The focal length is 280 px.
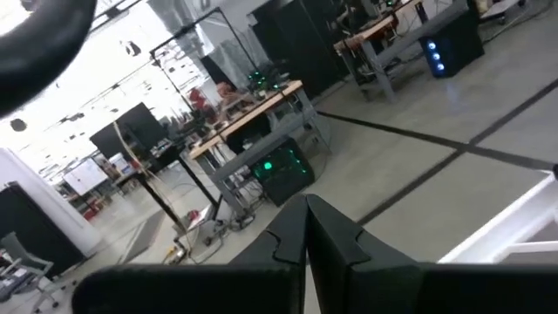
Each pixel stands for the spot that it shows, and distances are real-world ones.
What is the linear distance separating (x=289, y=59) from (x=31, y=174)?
3.762 meters

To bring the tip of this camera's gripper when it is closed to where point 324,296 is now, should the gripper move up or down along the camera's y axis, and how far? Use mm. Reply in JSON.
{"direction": "down", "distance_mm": 19}

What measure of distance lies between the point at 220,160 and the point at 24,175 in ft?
9.366

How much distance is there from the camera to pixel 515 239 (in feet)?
0.573

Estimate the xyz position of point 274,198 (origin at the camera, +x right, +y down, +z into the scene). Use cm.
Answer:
(-5.9, 34.0, 250.5)

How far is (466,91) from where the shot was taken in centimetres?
240.8

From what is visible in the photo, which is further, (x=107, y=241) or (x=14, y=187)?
(x=107, y=241)

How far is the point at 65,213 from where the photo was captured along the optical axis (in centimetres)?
388.1

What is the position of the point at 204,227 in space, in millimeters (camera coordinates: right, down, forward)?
(-793, 697, 2926)

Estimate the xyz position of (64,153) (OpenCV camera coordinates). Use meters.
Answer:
(-2.737, -0.087, 3.526)

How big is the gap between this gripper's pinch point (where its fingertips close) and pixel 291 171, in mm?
2380

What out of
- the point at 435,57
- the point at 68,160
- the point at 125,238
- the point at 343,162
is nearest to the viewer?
the point at 343,162

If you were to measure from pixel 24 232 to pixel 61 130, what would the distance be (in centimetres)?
144.1

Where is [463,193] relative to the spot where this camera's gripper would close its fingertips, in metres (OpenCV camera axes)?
(0.976, 0.160, 1.403)

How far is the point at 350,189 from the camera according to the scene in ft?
6.960

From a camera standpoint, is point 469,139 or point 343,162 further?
point 343,162

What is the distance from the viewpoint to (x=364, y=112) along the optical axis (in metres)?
3.278

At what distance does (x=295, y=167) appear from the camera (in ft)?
8.159

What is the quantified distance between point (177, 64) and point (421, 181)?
3.090 meters

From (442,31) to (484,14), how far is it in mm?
825

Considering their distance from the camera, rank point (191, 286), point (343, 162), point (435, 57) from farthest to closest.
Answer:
1. point (435, 57)
2. point (343, 162)
3. point (191, 286)

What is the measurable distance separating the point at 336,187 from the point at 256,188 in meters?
1.002

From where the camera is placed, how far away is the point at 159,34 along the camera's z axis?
342.4 cm

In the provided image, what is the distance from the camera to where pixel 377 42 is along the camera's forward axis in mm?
3021

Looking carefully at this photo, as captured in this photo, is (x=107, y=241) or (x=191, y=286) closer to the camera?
(x=191, y=286)

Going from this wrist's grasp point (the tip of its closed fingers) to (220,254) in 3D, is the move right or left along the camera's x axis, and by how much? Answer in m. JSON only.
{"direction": "left", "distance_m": 0.520}

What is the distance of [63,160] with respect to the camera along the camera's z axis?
3.535m
